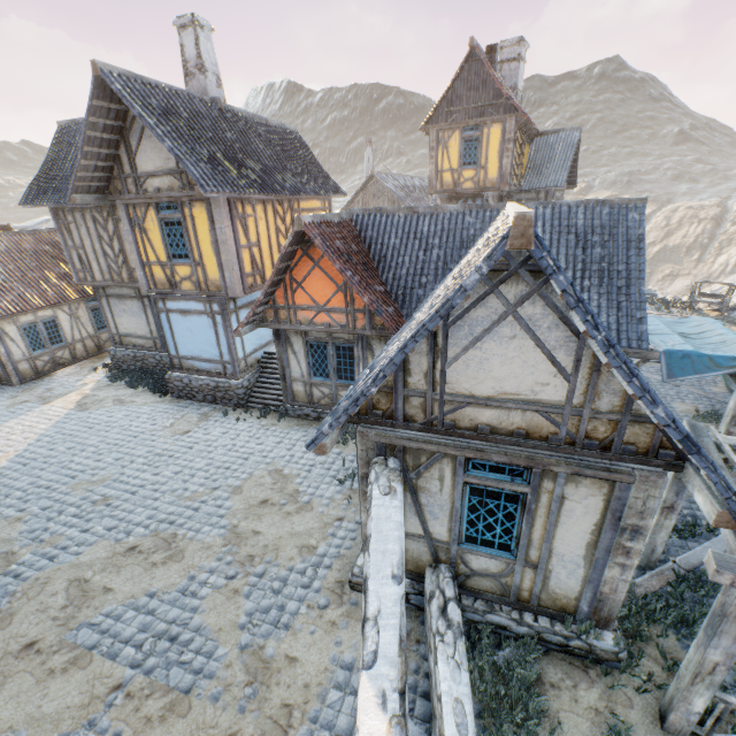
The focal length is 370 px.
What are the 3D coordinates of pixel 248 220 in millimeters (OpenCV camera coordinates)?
(-3876, -4812, 11984)

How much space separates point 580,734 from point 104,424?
1451 centimetres

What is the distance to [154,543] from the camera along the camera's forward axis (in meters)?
8.05

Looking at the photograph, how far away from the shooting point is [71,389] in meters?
15.4

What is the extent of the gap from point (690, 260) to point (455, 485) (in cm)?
6710

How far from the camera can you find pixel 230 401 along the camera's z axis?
13383mm

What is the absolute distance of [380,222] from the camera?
11.0 m

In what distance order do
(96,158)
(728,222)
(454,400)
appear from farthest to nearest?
1. (728,222)
2. (96,158)
3. (454,400)

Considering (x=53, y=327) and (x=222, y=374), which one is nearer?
(x=222, y=374)

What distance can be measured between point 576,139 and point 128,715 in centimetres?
2766

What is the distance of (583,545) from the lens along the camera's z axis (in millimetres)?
5238

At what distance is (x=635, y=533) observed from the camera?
4902 millimetres

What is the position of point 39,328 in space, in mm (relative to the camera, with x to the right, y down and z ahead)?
(-14624, -1767, 16391)

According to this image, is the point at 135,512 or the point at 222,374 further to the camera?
the point at 222,374

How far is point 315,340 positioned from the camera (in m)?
11.2

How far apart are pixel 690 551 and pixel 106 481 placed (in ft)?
45.2

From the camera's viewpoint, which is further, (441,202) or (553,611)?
(441,202)

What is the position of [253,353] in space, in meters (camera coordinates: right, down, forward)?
(-4.30, -0.54, 13.84)

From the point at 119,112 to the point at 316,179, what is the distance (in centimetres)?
801

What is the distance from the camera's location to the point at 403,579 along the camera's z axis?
3.95 meters

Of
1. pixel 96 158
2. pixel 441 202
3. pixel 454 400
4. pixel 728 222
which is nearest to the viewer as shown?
pixel 454 400

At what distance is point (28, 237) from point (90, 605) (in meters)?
19.1

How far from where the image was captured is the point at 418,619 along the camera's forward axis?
6371 mm
